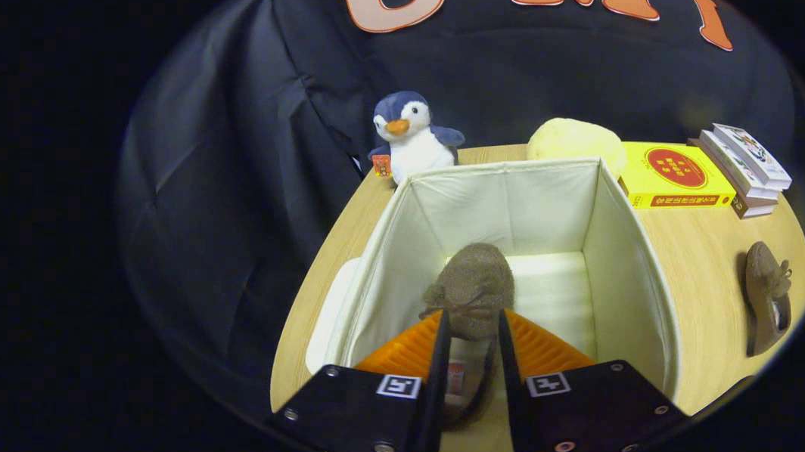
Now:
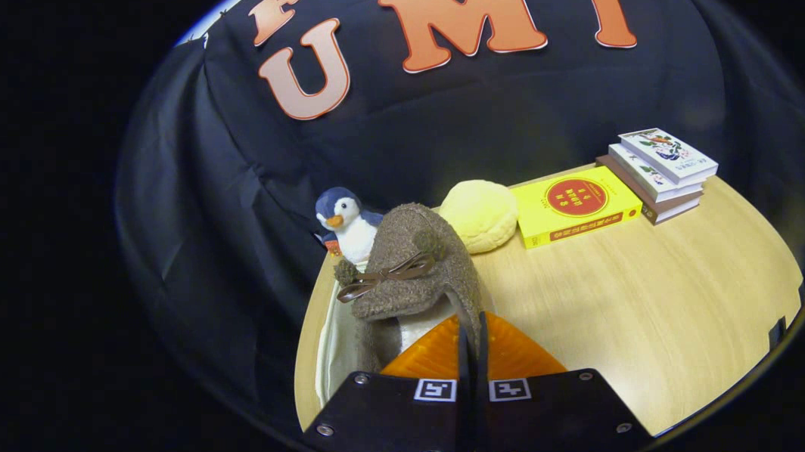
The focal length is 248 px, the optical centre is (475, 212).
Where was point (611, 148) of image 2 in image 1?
[704, 133]
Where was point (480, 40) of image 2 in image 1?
out of view
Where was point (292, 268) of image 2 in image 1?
[316, 193]
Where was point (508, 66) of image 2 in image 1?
[618, 26]
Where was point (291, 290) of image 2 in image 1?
[309, 219]
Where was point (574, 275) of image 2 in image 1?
[674, 249]
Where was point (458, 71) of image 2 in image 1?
[568, 15]
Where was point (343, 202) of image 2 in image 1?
[415, 106]
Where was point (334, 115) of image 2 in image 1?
[415, 29]
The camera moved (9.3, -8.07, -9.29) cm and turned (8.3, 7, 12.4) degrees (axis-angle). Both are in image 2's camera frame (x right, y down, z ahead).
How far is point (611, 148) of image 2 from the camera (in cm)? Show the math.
Same point in image 1: (704, 133)
Lens distortion: too large to triangulate
Estimated depth ≈ 56.9 cm
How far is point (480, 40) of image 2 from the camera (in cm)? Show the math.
Same point in image 1: out of view, so can't triangulate
Estimated depth ≈ 43.5 cm
